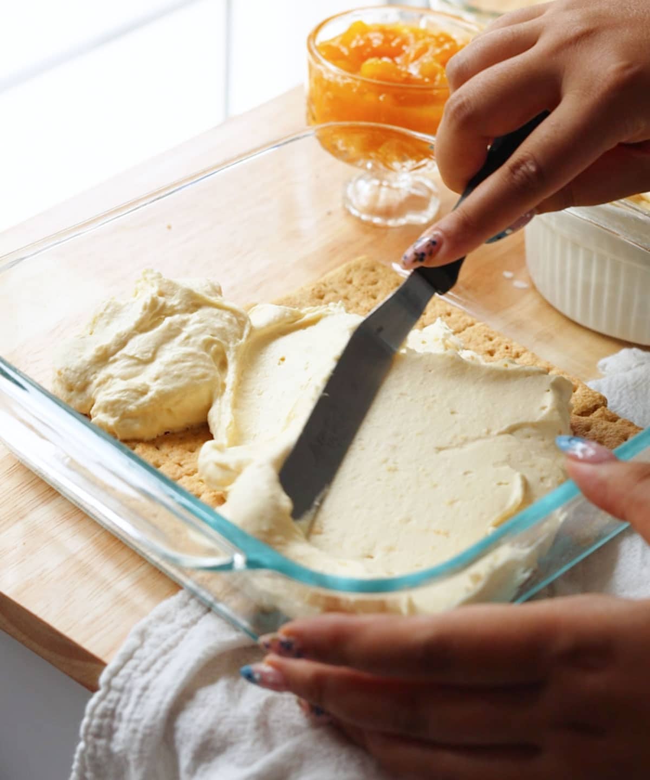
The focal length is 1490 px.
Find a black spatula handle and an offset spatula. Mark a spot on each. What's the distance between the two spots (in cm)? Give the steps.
Black spatula handle: pixel (487, 170), depth ≈ 60.7 cm
Offset spatula: pixel (370, 362), depth ≈ 59.8 cm
Gap across the image ≈ 9.2 cm
Depth gap = 60.7 - 59.8 = 0.9 cm
Distance = sqrt(gap across the image^2 + depth gap^2) = sqrt(9.2^2 + 0.9^2) = 9.2 cm
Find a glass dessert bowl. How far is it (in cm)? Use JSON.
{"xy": [385, 94], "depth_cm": 72.7}
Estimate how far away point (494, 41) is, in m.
0.61
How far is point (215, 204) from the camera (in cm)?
72.9
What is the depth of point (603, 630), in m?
0.49
